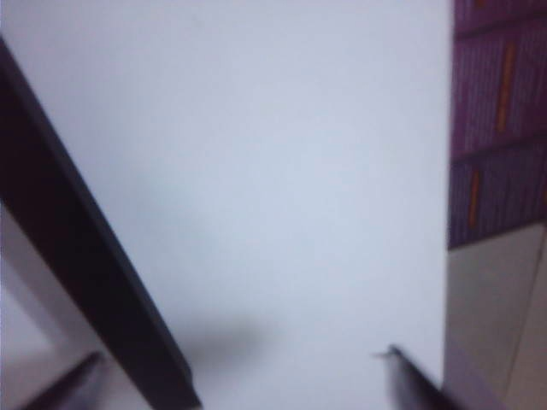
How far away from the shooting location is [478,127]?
1.292 metres

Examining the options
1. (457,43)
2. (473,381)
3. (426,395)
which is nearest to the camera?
(426,395)

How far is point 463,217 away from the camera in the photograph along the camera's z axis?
148.3cm

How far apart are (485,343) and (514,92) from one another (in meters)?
1.270

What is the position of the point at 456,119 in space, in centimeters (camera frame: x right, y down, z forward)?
(56.6, -28.0, 125.4)

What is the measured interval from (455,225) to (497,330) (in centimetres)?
76.9

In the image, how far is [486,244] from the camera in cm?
158.4

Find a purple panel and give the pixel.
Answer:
[501,120]

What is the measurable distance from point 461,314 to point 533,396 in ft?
3.757

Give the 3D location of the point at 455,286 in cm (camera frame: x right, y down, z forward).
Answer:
(74.6, 34.4, 166.2)

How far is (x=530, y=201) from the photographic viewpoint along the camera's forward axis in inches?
60.14

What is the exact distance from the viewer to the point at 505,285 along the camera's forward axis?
174.3 centimetres

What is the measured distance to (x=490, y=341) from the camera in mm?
1928

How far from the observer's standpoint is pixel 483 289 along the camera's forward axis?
1718mm

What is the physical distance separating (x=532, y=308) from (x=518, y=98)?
113.2 centimetres

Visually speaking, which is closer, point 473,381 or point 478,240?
point 473,381

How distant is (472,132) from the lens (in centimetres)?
129.6

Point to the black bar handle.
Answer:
(85, 282)

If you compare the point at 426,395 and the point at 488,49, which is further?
the point at 488,49
